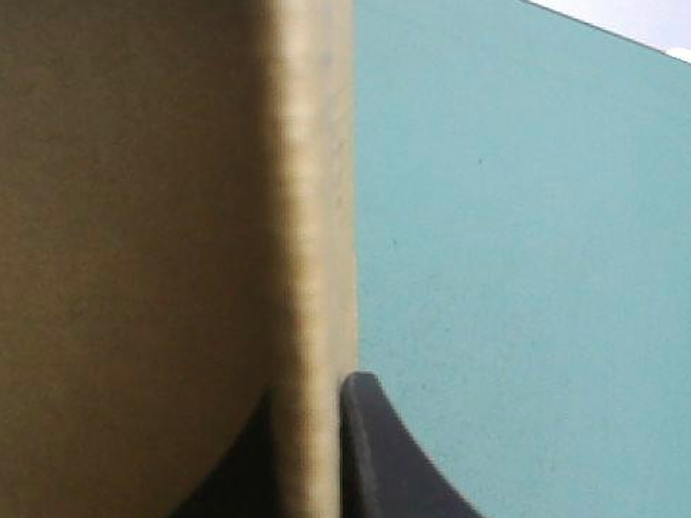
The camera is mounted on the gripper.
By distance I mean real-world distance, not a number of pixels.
The distance separating the spot at pixel x=478, y=421 and the spot at pixel x=256, y=508 is roughly 36 centimetres.
The photo places the spot at pixel x=536, y=206 at a depth of 48 centimetres.
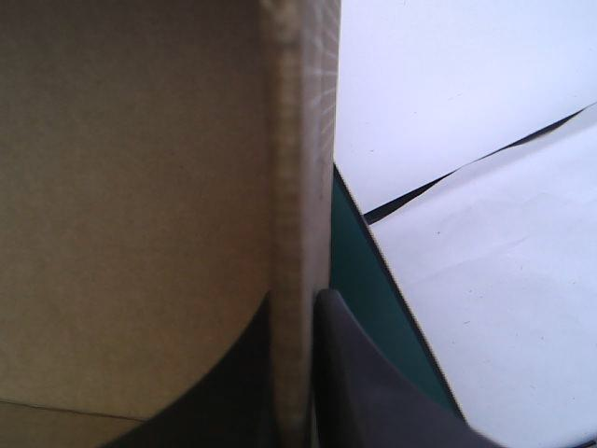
The distance separating the spot at pixel x=416, y=38 and the spot at pixel x=187, y=423 is roughly 29 centimetres.
The photo places the spot at pixel x=412, y=189 at a depth of 32 centimetres.
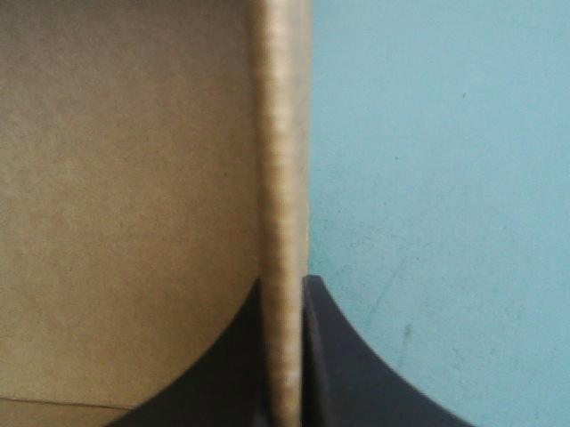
The distance separating the spot at pixel x=354, y=209 and the spot at pixel x=369, y=374 is roughly 31 centimetres.
The photo places the spot at pixel x=522, y=24 at a depth of 42 centimetres.
